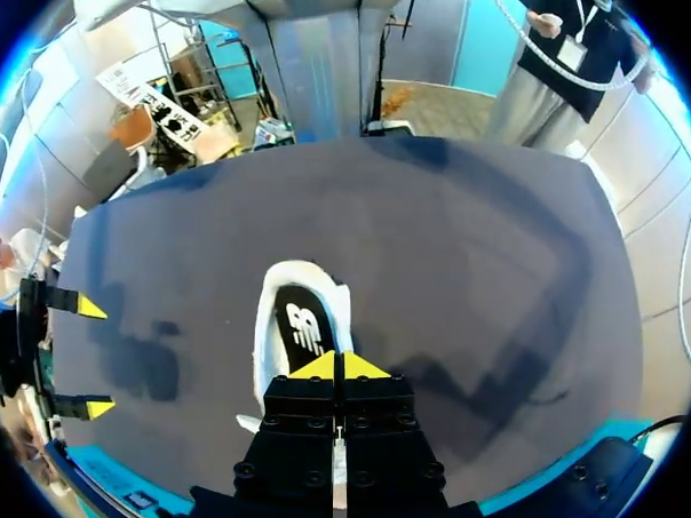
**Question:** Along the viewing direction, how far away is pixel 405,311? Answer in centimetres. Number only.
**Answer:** 29.2

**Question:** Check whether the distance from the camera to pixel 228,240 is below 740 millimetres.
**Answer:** yes

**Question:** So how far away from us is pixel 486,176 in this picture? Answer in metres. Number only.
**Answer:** 0.368

